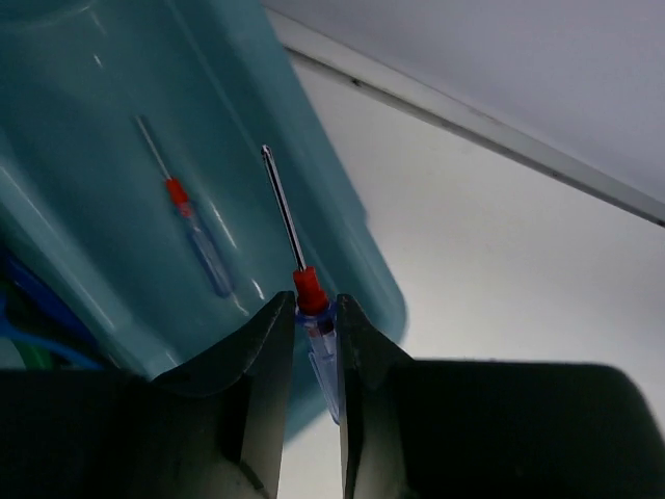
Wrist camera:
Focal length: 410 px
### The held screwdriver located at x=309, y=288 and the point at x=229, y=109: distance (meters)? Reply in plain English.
The distance of the held screwdriver located at x=309, y=288 from the point at x=229, y=109 is about 0.131 m.

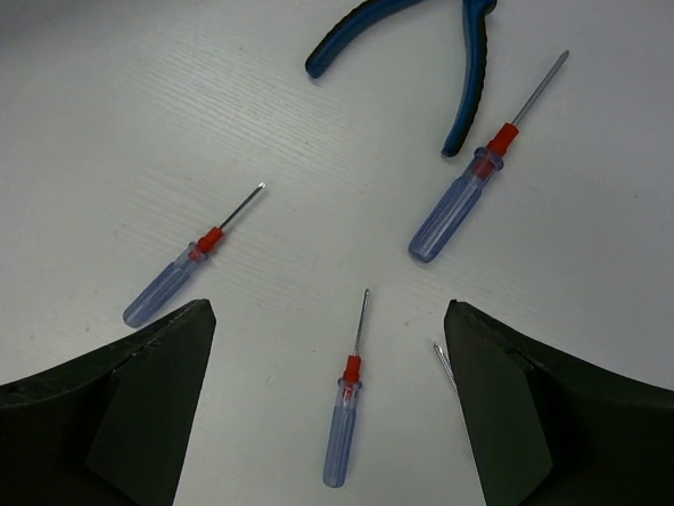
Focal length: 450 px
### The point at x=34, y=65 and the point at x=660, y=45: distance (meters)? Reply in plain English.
The distance of the point at x=34, y=65 from the point at x=660, y=45 is about 0.420 m.

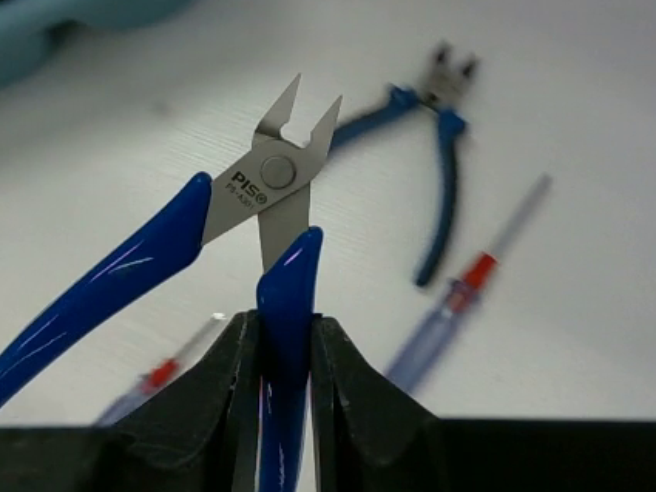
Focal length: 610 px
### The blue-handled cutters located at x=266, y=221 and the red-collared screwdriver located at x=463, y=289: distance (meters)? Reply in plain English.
The distance of the blue-handled cutters located at x=266, y=221 from the red-collared screwdriver located at x=463, y=289 is about 0.236 m.

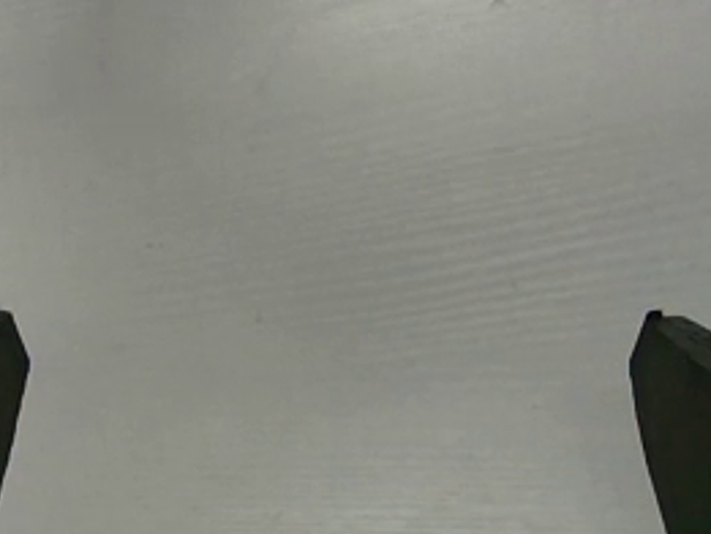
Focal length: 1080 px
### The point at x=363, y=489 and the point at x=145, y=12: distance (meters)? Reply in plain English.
The distance of the point at x=363, y=489 from the point at x=145, y=12 is about 0.156 m.

